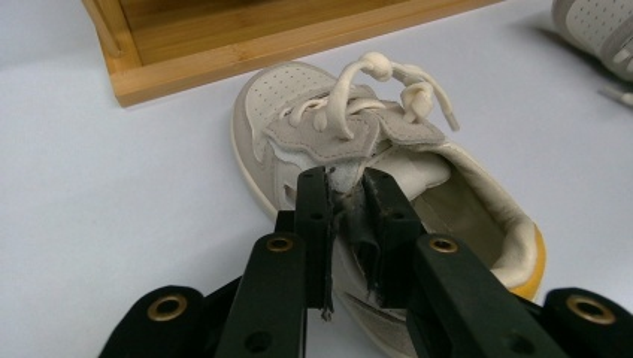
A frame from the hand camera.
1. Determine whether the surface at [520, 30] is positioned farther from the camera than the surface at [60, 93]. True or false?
true
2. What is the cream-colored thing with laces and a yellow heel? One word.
Shoe
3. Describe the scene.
A black gripper reaches over a light-colored shoe with cream laces and a yellow heel, on a white surface. Part of a wooden rack or tray is at the top, and part of another shoe shows at the top right.
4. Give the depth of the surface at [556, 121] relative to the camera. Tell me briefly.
Looks like 21.8 cm.
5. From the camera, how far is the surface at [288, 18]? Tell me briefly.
Depth: 24.9 cm.
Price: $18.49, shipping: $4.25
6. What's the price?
It's $18.49.
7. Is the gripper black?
Yes, it's black.
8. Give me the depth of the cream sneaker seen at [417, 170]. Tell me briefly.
Roughly 12.2 cm.
